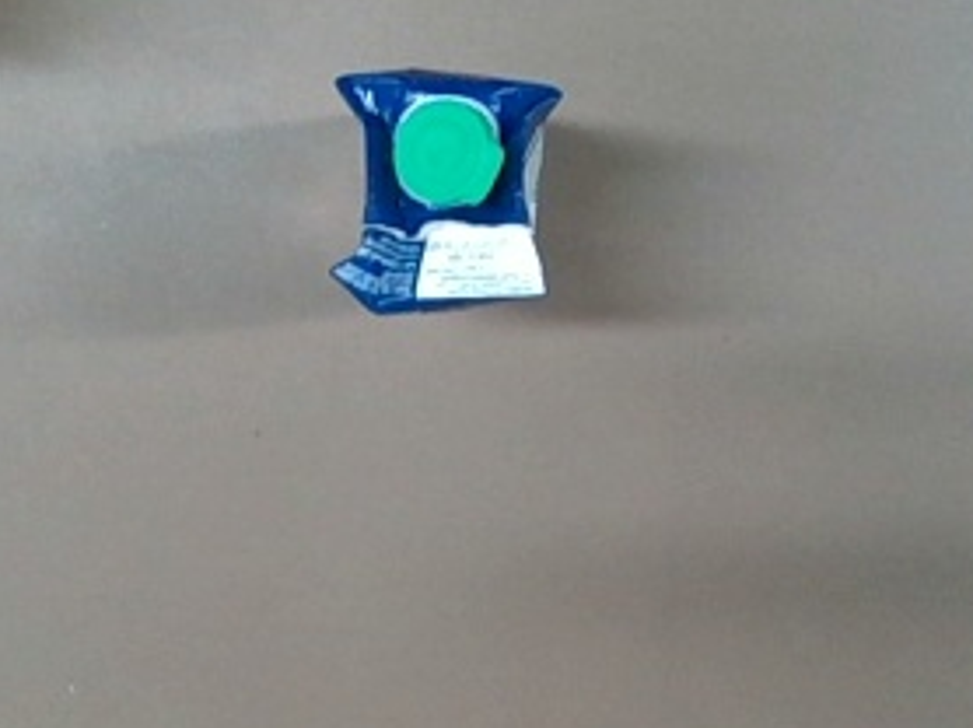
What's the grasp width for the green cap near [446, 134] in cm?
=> 3.3
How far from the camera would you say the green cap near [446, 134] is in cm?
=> 40.3
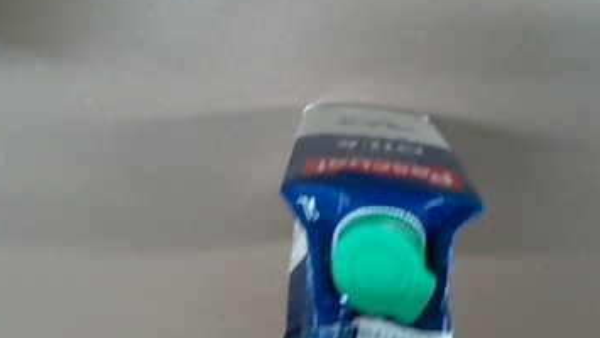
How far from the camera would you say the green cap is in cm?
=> 21.4
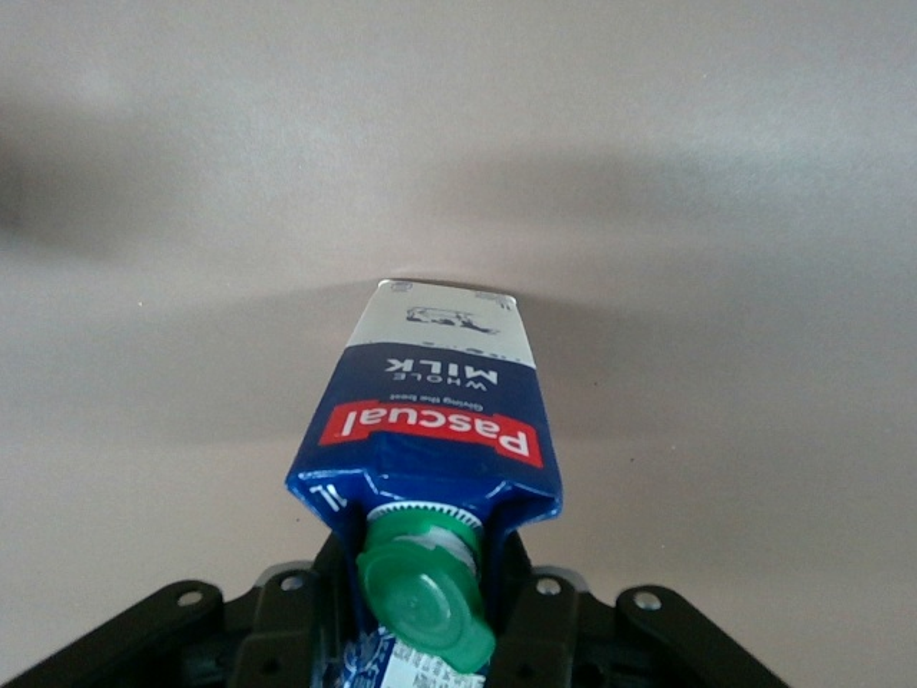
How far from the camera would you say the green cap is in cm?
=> 11.8
